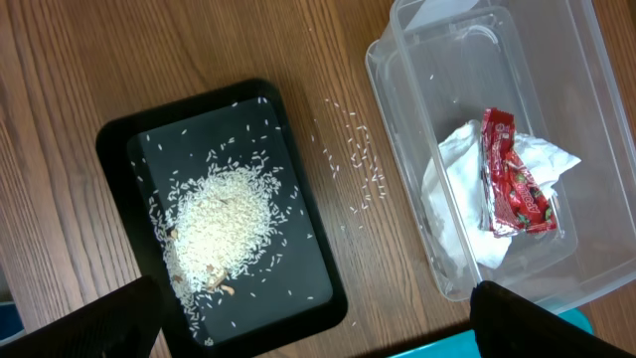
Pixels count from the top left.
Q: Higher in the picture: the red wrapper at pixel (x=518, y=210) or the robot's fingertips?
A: The red wrapper at pixel (x=518, y=210)
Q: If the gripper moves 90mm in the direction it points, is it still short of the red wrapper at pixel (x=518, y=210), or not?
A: Yes
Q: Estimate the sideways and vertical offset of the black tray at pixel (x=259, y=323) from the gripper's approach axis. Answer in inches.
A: 2.7in left and 9.3in down
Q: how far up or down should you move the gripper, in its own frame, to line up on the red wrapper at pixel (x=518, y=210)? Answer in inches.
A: 4.0in down
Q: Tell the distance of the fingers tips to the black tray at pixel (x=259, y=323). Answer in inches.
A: 12.1in
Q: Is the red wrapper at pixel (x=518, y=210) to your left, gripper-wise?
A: No
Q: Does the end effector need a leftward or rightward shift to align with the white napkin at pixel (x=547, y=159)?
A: Right
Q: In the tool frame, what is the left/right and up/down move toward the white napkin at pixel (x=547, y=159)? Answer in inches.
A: 9.6in right and 2.3in down
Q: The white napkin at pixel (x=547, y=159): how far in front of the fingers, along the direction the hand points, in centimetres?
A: 24.9cm
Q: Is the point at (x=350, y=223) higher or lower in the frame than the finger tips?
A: Higher
